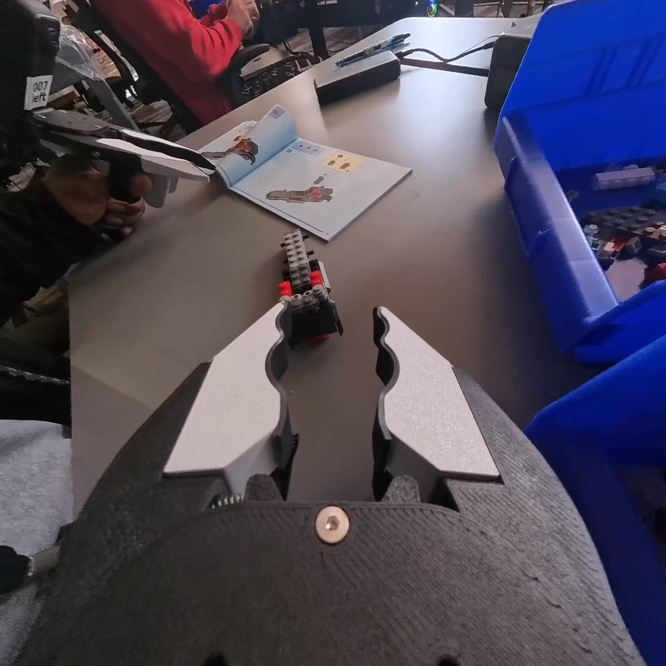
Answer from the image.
(1) What is the Euclidean distance between the booklet at (313, 180) and the surface at (317, 256)? Give it in cm. A rough figure will do. Write numbers in words.
Solution: Thirteen centimetres.
(2) Relative to the camera, is the surface at (350, 160) nearer than the surface at (317, 256)? Answer yes or no.
Solution: No.
(3) Measure the surface at (350, 160) to the surface at (621, 539), straight line. Give it in cm. A rough figure will do. Write numbers in words.
Solution: Thirty-seven centimetres.
(4) Would you say the booklet at (313, 180) lies more than 59 centimetres from where the camera is? Answer yes or no.
Solution: No.
(5) Find the depth of the surface at (184, 228). Give it in cm. A rough figure will do. Write numbers in words.
Solution: Thirty-four centimetres.
(6) How distant is the surface at (184, 228) from the surface at (76, 322)? Give it in cm. A rough figure will do. Write numbers in words.
Solution: Fifteen centimetres.
(7) distance camera the surface at (76, 322)
Give it in cm. A rough figure will do. Write numbers in words.
Solution: Twenty-nine centimetres.
